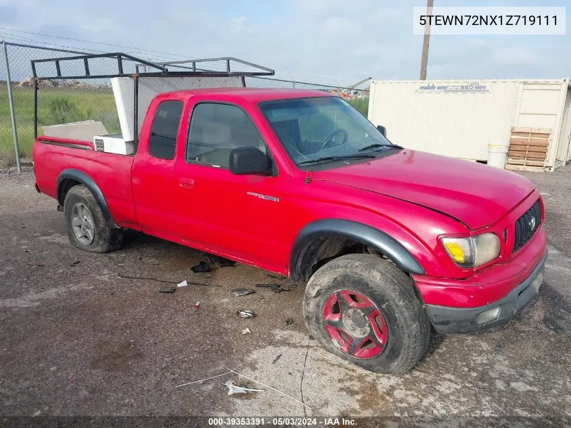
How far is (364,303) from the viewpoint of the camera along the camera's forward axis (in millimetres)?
3129

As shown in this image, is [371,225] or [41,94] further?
[41,94]

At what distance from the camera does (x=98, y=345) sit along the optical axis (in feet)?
11.4

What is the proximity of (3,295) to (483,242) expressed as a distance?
13.6ft

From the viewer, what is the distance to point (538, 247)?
3.37 meters

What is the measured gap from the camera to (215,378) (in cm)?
309

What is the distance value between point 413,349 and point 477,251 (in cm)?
75

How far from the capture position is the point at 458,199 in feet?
9.80

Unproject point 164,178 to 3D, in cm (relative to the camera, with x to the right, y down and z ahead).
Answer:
(-109, -32, 420)

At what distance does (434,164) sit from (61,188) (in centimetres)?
418

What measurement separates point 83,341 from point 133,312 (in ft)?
1.76

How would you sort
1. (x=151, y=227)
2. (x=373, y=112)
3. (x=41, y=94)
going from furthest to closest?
(x=373, y=112)
(x=41, y=94)
(x=151, y=227)

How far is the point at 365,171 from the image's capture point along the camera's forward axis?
3.42m

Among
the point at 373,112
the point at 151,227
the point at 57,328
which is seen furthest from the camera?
the point at 373,112

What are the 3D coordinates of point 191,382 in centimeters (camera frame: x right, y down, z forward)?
(-62, 110, 305)

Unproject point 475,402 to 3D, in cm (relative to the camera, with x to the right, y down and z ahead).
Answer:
(118, 117, 289)

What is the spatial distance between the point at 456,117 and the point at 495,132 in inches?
49.0

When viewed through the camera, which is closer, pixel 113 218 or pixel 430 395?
pixel 430 395

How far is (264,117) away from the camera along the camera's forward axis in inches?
145

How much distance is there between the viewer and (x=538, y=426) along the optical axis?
267 cm

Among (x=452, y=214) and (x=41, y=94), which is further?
(x=41, y=94)

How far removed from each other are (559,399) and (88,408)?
2884mm

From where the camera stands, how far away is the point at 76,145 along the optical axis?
524 cm
